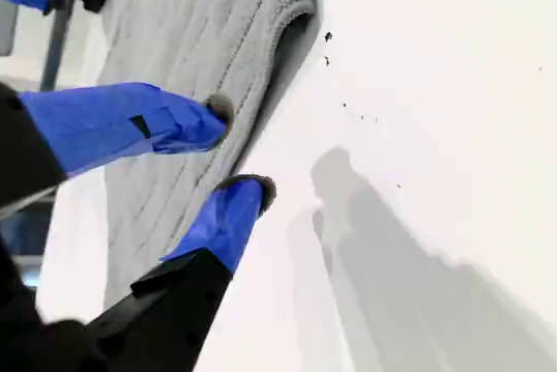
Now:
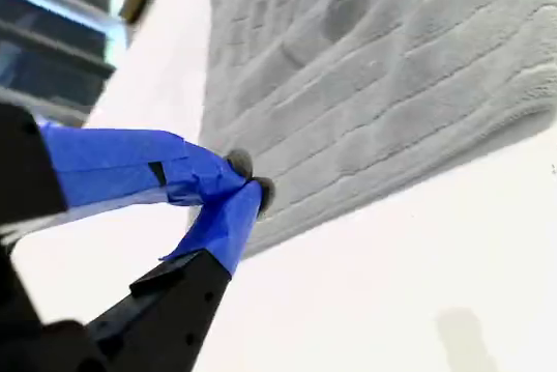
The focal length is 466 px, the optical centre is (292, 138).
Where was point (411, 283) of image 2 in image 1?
[258, 242]
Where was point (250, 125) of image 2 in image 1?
[140, 171]
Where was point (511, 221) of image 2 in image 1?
[310, 128]
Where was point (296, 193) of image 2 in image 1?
[173, 211]
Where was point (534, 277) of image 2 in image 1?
[335, 170]
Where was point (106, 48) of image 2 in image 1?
hidden
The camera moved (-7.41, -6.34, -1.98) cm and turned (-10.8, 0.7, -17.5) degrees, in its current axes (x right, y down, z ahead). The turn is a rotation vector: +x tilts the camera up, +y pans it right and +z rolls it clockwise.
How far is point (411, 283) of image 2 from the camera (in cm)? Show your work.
Same point in image 1: (258, 242)
Lens distortion: small
With the camera's turn undone = (258, 242) rotated by (10.8, -0.7, 17.5) degrees = (237, 138)
Shift in x = 237 - 411 = -174 px
Pixels from centre = 237 - 292 = -55 px
Depth = (focal length * move right - pixels from centre * move ahead) / shift = (466 * (-7.41) - (-55) * (-1.98)) / (-174) = (-3453.06 - 108.9) / (-174) = -3561.96 / (-174) = 20.5 cm
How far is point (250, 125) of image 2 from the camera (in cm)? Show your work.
Same point in image 1: (140, 171)
Lens distortion: small
With the camera's turn undone = (140, 171) rotated by (10.8, -0.7, 17.5) degrees = (142, 35)
Shift in x = 142 - 250 = -108 px
Pixels from centre = 142 - 292 = -150 px
Depth = (focal length * move right - pixels from centre * move ahead) / shift = (466 * (-7.41) - (-150) * (-1.98)) / (-108) = (-3453.06 - 297) / (-108) = -3750.06 / (-108) = 34.7 cm
